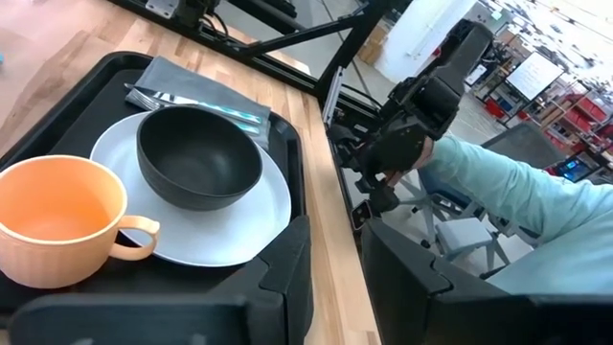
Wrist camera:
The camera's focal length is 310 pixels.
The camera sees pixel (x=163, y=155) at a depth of forty centimetres.
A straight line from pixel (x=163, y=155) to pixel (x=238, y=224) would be thirteen centimetres long.
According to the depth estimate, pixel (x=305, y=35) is seventy-seven centimetres from the camera.
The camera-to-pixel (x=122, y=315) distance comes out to four centimetres.
